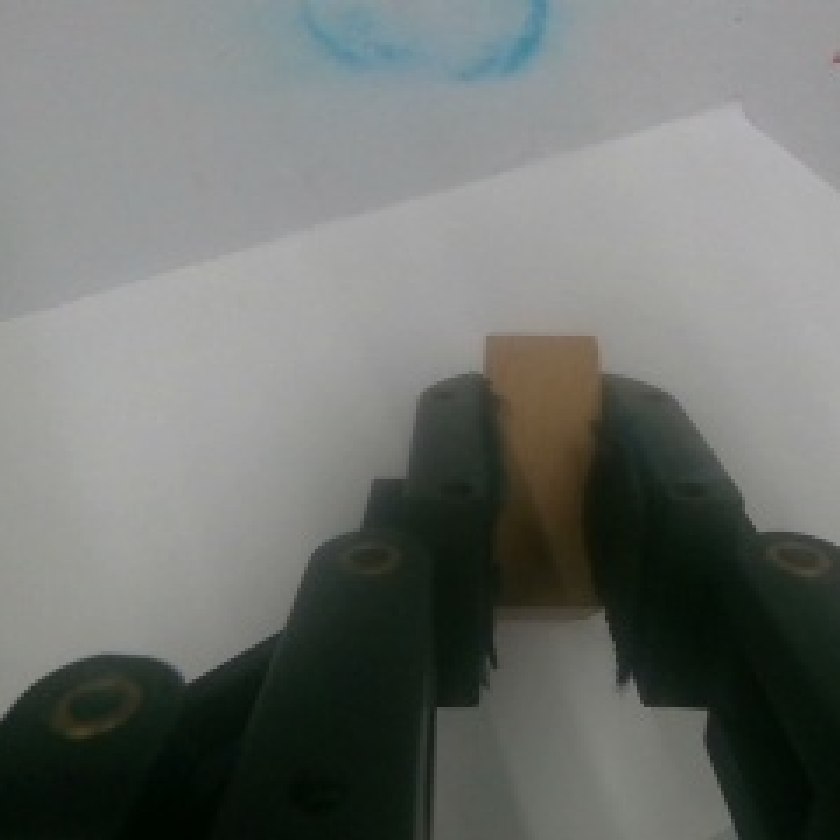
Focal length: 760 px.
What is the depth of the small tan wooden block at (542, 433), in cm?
9.9
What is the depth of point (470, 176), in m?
0.137
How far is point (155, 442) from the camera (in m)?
0.114
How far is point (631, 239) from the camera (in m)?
0.135
